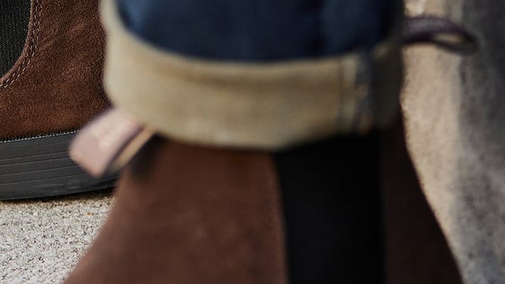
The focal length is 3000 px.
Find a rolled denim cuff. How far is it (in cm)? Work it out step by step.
Pixel: (251, 90)
Edges: (106, 82), (397, 102)
Size in pixels = sqrt((397 - 106)^2 + (102 - 82)^2) = 292 px
Actual size ≈ 10.3 cm
Depth = focal length * actual size / size in pixels = 3000 * 10.3 / 292 = 105.8 cm
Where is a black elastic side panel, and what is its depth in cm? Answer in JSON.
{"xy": [334, 251], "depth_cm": 108.6}
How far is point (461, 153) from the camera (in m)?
1.195
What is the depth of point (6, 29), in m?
1.355
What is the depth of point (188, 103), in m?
1.058
